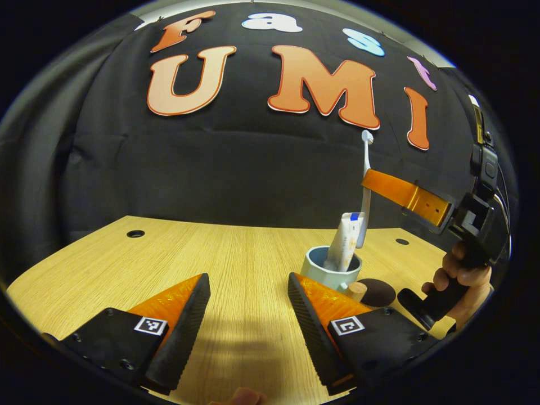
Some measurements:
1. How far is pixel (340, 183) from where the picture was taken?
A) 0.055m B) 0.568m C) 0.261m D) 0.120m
B
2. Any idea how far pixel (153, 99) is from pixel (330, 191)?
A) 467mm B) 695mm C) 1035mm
B
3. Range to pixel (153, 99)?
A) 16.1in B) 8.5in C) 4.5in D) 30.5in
A
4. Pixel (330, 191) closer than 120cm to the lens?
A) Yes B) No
A
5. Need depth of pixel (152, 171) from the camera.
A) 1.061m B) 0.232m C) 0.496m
C
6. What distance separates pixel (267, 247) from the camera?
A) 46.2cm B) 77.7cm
A
